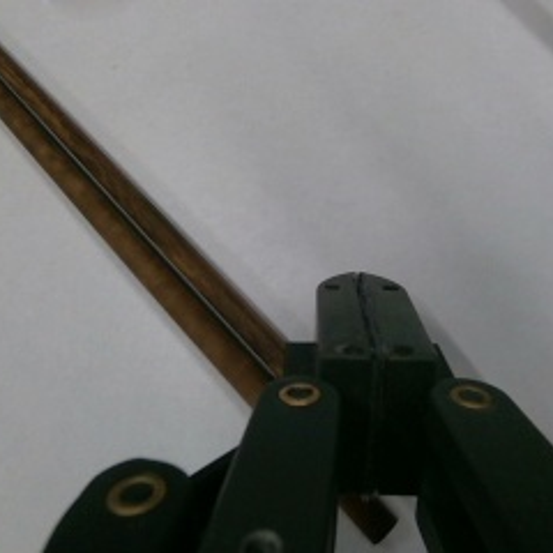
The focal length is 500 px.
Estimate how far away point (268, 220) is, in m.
0.123
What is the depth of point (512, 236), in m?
0.120
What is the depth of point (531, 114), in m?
0.131
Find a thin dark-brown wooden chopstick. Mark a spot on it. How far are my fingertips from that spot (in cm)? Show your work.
Where the fingertips would meet: pixel (345, 306), depth ≈ 11.2 cm
Thin dark-brown wooden chopstick: pixel (222, 323), depth ≈ 11.4 cm
Forward = object depth − fingertip depth = 11.4 − 11.2 = 0.2 cm
Right of the fingertips ≈ -2.8 cm
Down from the fingertips ≈ 0.4 cm
Total distance = √(forward² + right² + down²) = √(0.2² + (-2.8)² + 0.4²) = 2.8 cm
